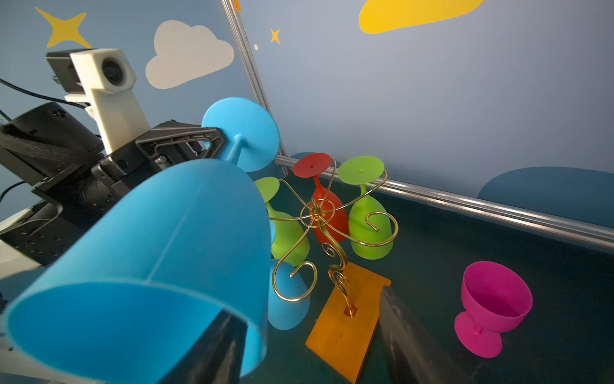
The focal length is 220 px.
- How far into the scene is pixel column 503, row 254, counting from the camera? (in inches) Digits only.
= 20.6
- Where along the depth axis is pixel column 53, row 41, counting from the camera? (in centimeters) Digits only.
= 50.0
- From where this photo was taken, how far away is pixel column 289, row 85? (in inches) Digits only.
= 31.5
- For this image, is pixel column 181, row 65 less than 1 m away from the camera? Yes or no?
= Yes.
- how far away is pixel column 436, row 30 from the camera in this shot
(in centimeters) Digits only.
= 45.2
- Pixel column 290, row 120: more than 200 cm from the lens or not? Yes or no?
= No.
